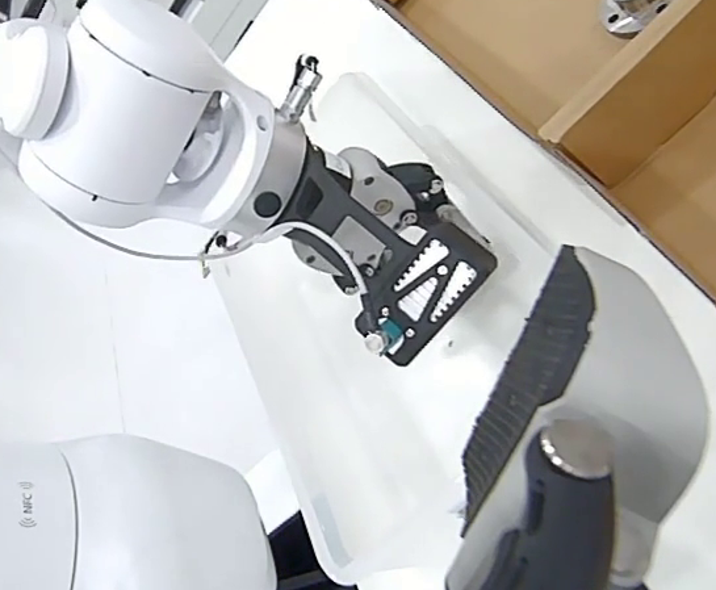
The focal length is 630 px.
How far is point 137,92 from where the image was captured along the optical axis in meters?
0.271

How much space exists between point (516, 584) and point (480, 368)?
0.373 m

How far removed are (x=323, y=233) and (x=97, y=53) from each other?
14.9 cm

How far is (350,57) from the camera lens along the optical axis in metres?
0.639

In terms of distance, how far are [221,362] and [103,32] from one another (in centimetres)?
169.8

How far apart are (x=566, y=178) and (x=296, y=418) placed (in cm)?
24.5

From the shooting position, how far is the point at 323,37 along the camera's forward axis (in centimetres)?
68.3

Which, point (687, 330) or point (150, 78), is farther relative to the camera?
point (687, 330)

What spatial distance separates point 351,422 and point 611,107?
0.286 meters

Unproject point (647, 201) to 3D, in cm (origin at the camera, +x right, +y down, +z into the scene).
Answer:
(16.2, -5.4, 39.0)

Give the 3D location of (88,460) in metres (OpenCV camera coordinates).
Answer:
(-0.240, 0.147, 0.521)

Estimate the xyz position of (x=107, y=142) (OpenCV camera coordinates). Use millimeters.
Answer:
(-121, -71, 280)

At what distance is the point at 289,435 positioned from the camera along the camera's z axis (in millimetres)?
429

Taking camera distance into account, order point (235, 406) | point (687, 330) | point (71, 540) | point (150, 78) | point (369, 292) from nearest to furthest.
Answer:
1. point (150, 78)
2. point (369, 292)
3. point (687, 330)
4. point (71, 540)
5. point (235, 406)

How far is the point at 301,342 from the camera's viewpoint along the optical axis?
56.8 cm

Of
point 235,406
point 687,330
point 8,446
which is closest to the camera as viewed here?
point 687,330

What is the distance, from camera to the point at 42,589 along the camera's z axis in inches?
16.45

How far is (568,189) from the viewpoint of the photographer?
432 millimetres

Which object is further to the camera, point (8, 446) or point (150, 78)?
point (8, 446)

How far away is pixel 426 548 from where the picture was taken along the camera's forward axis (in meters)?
0.417

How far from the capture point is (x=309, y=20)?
0.713 meters

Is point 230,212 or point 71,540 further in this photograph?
point 71,540

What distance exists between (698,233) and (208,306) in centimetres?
181.2
